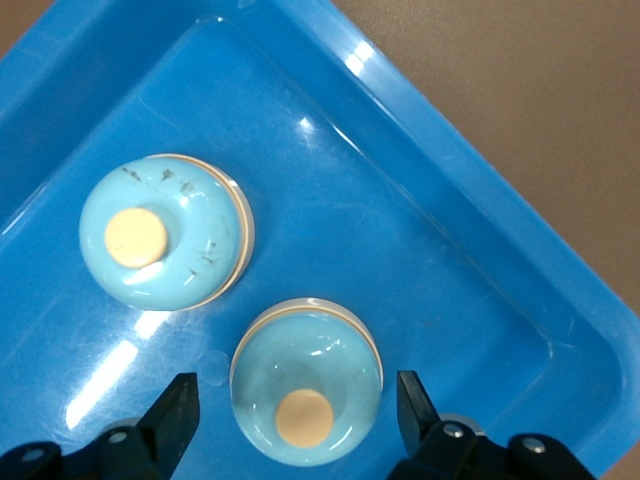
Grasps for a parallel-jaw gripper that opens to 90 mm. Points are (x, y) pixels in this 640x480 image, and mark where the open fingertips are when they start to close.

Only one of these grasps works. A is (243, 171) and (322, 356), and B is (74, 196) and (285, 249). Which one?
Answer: B

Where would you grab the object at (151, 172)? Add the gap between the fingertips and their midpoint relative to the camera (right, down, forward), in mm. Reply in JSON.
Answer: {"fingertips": [[168, 132], [189, 330]], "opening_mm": 81, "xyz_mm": [-58, -4, 157]}

